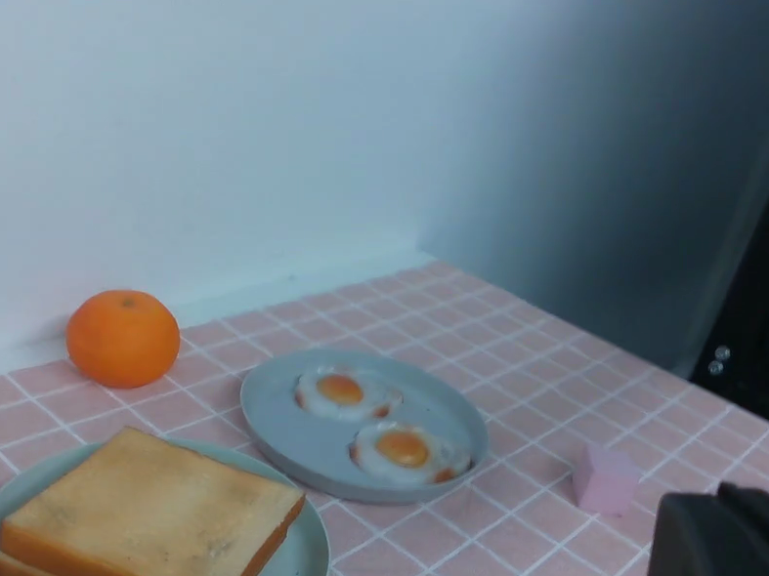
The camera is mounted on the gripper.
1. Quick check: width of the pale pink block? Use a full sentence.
The estimated width of the pale pink block is 4.3 cm.
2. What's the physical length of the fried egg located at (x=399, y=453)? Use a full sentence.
Judging from the image, the fried egg located at (x=399, y=453) is about 7.9 cm long.
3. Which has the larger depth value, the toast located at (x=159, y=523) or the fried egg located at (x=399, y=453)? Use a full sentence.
Ranking the toast located at (x=159, y=523) and the fried egg located at (x=399, y=453) by depth, the farther comes out as the fried egg.
